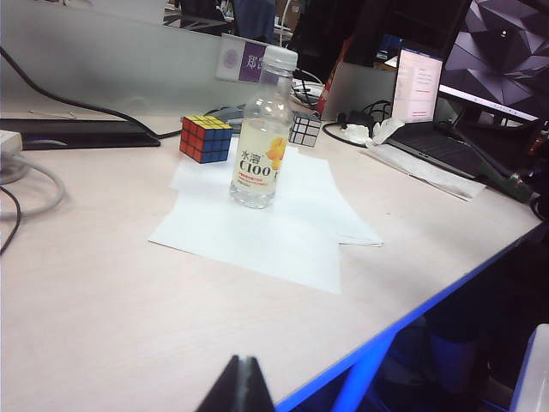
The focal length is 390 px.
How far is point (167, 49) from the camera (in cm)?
72.0
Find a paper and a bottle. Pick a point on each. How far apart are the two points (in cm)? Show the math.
Paper: at (444, 180), depth ≈ 86.4 cm
Bottle: at (268, 119), depth ≈ 47.2 cm
Difference in the image plane ≈ 38.0 cm
Depth difference = 86.4 − 47.2 = 39.2 cm
Straight-line distance = √(difference in the image plane² + depth difference²) = √(38.0² + 39.2²) = 54.6 cm
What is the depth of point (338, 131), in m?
1.048
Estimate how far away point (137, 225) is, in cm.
42.2
